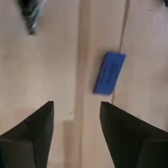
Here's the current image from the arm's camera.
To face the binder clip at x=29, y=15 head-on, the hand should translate 3.6 centimetres to the left and 6.3 centimetres up.
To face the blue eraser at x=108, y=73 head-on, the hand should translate 3.4 centimetres to the right and 1.1 centimetres up.
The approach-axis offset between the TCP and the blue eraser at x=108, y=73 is 5.6 centimetres.
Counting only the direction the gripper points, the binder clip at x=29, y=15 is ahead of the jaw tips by 1.8 centimetres.
